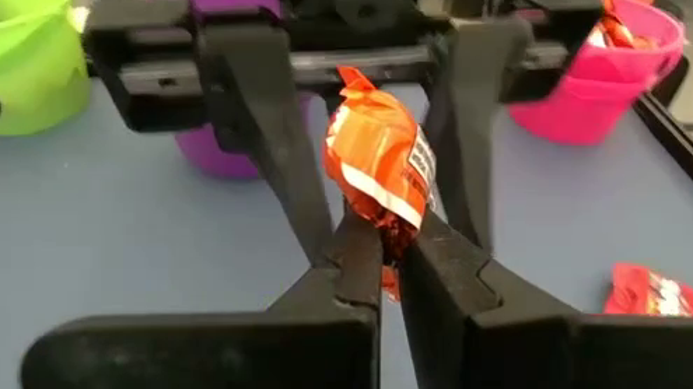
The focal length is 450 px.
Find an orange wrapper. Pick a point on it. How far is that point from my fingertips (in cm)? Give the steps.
Where the fingertips would meet: pixel (393, 219), depth ≈ 10.9 cm
Orange wrapper: pixel (380, 156), depth ≈ 9.2 cm
Ahead = object depth - fingertip depth = 9.2 - 10.9 = -1.7 cm
Right of the fingertips ≈ -0.4 cm
Down from the fingertips ≈ -1.6 cm
Straight-line distance = √(ahead² + right² + down²) = √((-1.7)² + (-0.4)² + (-1.6)²) = 2.4 cm
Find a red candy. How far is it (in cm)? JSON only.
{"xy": [647, 294], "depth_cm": 31.2}
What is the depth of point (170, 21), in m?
0.138
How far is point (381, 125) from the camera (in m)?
0.096
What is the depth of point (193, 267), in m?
0.327
